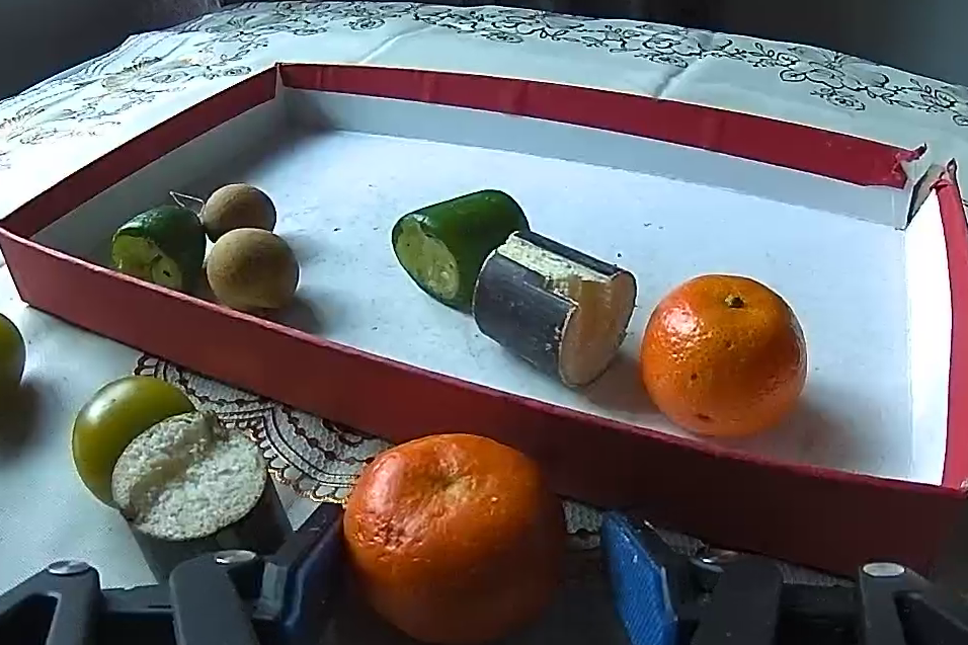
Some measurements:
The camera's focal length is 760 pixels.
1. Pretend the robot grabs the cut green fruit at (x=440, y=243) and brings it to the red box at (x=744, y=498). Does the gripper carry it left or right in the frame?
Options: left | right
right
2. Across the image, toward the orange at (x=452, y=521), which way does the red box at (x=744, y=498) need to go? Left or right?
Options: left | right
left
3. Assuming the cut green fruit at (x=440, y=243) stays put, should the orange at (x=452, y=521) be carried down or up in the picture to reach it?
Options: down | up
up
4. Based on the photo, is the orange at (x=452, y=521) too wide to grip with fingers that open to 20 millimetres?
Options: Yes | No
Yes
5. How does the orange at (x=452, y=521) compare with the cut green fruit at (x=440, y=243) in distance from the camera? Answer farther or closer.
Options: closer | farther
closer
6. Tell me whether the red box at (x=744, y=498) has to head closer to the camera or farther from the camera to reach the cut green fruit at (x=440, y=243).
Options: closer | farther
farther
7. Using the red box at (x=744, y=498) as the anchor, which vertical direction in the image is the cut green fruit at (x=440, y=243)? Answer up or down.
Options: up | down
up
